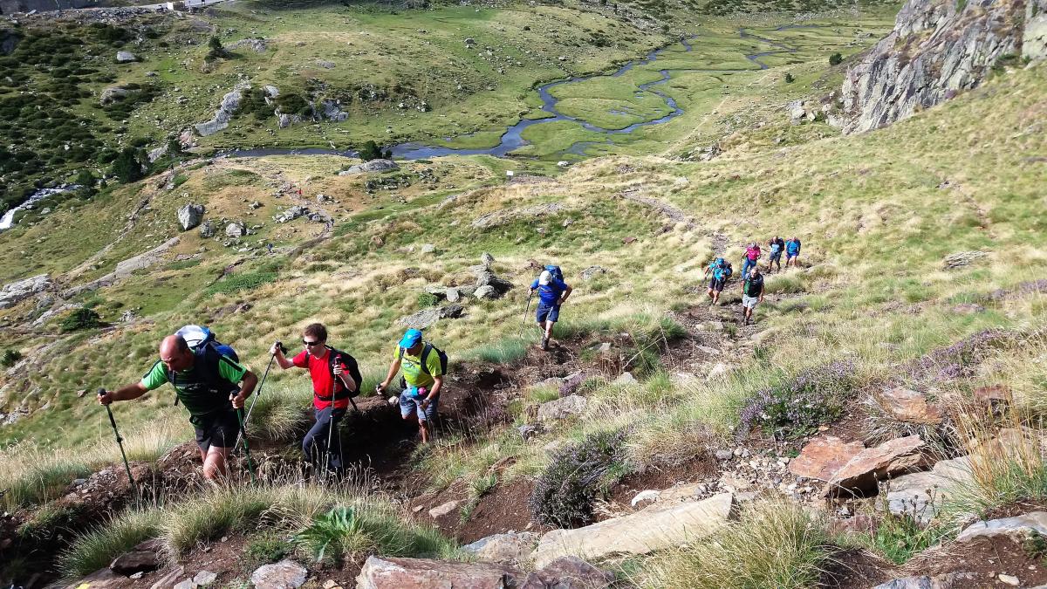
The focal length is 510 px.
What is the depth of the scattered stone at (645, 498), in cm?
528.1
